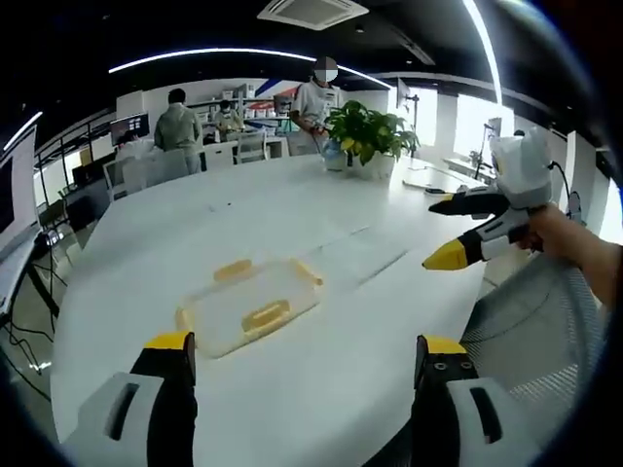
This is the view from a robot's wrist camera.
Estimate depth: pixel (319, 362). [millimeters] 187 mm.
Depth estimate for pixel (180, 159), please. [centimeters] 118 cm.
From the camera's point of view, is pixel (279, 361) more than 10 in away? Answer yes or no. No.
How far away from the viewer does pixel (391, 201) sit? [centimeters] 59 cm.
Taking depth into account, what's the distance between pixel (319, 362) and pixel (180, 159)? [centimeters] 153 cm.
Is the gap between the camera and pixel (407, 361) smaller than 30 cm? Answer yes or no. Yes.
